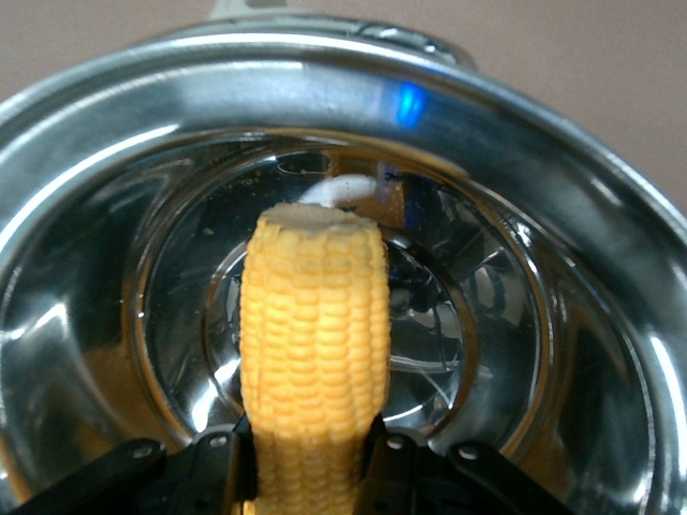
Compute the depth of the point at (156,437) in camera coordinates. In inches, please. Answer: 7.3 inches
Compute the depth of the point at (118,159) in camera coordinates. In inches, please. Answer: 4.9 inches
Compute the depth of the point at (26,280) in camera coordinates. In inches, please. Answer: 5.7 inches
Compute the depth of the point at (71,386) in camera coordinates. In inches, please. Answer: 6.7 inches
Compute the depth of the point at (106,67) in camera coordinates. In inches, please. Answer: 4.4 inches
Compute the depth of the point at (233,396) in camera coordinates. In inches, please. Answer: 7.4 inches
